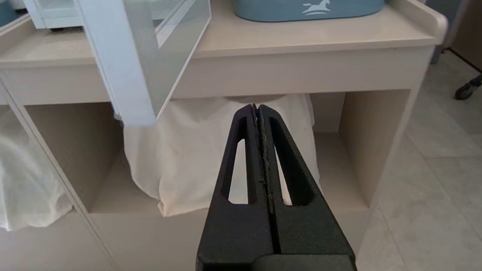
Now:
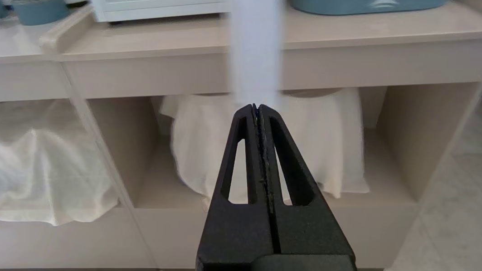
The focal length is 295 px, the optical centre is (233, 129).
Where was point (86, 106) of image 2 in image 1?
[25, 113]
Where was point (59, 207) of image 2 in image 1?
[13, 213]
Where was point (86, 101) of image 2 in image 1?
[25, 107]
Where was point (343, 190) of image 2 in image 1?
hidden
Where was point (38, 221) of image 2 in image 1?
out of view
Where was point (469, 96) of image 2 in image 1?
[404, 103]
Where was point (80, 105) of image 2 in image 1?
[19, 112]
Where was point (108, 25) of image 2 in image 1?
[49, 31]
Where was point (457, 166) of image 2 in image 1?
[428, 169]
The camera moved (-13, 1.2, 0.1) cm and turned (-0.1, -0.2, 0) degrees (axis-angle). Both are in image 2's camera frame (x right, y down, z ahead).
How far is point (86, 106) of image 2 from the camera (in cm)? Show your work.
Match in image 1: (25, 113)
Lens distortion: small
With the camera's turn undone = (25, 113) rotated by (0.1, 0.2, 0) degrees = (27, 113)
Parallax in x = 27 − 86 = -59 px
Pixels from centre = 27 − 233 = -206 px
Depth = (focal length × move right − pixels from centre × move ahead) / parallax = (295 × (-13) − (-206) × 0.1) / (-59) = (-3835 − (-20.6)) / (-59) = -3814.4 / (-59) = 64.7 cm
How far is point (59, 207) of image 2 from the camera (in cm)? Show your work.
Match in image 1: (13, 213)
Lens distortion: small
With the camera's turn undone = (13, 213) rotated by (0.1, 0.2, 0) degrees = (15, 212)
Parallax in x = 15 − 59 = -44 px
Pixels from centre = 15 − 233 = -218 px
Depth = (focal length × move right − pixels from centre × move ahead) / parallax = (295 × (-13) − (-218) × 0.1) / (-44) = (-3835 − (-21.8)) / (-44) = -3813.2 / (-44) = 86.7 cm
